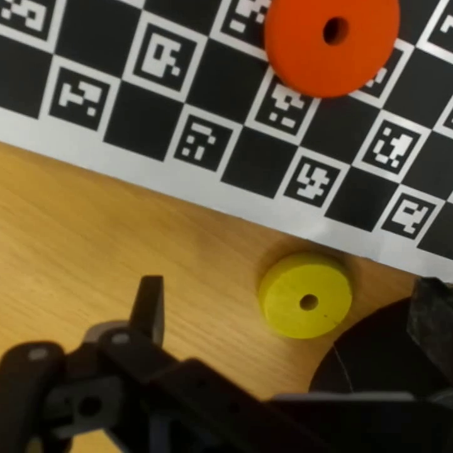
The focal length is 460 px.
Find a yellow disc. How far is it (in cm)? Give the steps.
Location: (301, 286)
Edge pixels: (262, 312), (349, 277)
Size in pixels = sqrt((349 - 262)^2 + (312 - 277)^2) = 94 px
True size ≈ 3.6 cm
Depth = focal length * true size / size in pixels = 460 * 3.6 / 94 = 17.6 cm
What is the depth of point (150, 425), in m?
0.097
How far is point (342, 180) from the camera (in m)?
0.156
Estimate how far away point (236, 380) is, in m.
0.210
